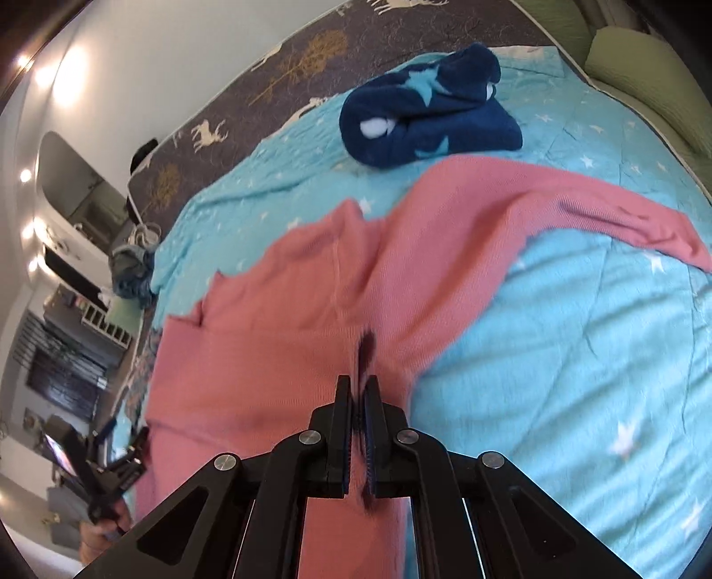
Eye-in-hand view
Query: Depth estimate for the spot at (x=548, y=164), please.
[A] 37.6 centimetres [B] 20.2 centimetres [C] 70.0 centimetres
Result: [B]
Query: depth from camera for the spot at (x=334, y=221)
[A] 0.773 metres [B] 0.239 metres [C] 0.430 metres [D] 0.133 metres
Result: [B]
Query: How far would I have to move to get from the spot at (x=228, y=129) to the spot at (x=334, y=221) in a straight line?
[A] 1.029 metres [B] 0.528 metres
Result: [A]
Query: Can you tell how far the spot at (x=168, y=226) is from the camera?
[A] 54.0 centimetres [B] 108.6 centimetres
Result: [B]
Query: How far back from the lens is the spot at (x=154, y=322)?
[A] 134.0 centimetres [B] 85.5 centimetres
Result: [B]
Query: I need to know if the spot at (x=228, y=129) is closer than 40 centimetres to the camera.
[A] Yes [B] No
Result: [B]
